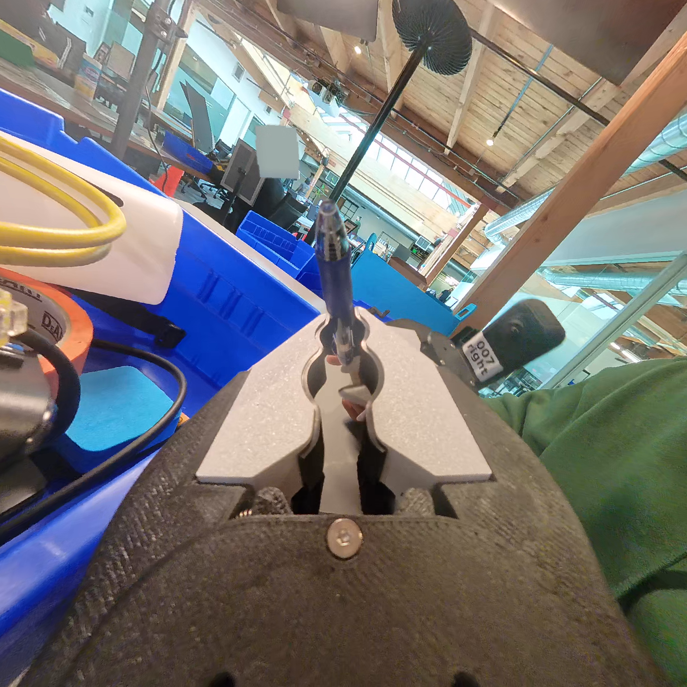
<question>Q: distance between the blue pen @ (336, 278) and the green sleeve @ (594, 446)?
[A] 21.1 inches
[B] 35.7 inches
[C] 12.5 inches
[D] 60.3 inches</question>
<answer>[C] 12.5 inches</answer>
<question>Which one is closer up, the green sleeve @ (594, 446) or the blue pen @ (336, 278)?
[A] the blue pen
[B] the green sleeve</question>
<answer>[A] the blue pen</answer>
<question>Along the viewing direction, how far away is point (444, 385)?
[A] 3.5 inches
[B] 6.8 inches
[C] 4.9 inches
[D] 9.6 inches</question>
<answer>[A] 3.5 inches</answer>
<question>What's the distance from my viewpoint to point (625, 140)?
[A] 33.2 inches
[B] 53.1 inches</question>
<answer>[B] 53.1 inches</answer>
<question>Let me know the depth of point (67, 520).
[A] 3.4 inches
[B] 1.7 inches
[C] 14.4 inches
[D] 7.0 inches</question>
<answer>[A] 3.4 inches</answer>
